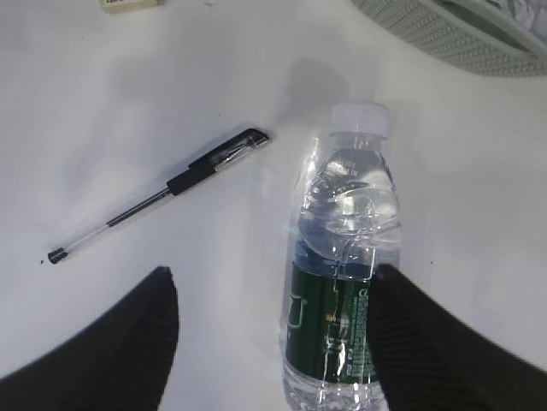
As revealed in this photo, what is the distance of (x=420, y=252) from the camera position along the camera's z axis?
278mm

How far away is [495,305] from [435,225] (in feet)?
0.225

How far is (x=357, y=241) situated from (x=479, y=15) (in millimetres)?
120

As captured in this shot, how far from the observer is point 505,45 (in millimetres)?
199

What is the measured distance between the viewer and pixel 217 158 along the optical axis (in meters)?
0.259

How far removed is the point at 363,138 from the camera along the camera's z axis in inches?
9.06

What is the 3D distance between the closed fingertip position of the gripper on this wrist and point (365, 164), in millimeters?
124

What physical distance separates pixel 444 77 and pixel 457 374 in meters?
0.243

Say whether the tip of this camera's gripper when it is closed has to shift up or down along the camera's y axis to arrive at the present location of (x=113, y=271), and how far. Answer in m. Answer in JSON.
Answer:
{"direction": "down", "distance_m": 0.025}

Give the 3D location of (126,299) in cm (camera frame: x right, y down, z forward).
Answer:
(-3.4, 2.5, 9.7)

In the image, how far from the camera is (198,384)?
10.70 inches

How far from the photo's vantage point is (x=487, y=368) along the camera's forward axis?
0.229 ft

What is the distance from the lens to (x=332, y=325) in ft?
0.715

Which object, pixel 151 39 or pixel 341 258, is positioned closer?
pixel 341 258

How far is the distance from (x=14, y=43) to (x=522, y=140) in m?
0.326

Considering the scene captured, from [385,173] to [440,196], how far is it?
68 millimetres

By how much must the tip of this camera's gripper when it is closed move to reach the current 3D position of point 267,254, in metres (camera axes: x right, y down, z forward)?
(-0.004, 0.017, 0.149)

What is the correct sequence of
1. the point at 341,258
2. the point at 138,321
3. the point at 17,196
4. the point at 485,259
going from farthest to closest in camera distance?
the point at 485,259 > the point at 17,196 > the point at 341,258 > the point at 138,321

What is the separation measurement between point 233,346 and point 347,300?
0.095 m

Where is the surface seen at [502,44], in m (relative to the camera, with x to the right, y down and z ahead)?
(0.107, -0.068, 0.199)

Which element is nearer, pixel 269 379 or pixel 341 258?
pixel 341 258

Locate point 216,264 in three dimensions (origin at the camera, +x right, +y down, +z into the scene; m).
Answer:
(-0.038, 0.048, 0.268)

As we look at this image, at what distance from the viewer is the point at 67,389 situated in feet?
0.212

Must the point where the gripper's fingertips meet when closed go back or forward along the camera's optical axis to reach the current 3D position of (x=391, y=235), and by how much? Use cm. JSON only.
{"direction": "forward", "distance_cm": 10.5}

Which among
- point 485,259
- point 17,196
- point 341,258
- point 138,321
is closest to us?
point 138,321

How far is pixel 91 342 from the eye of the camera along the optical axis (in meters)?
0.079
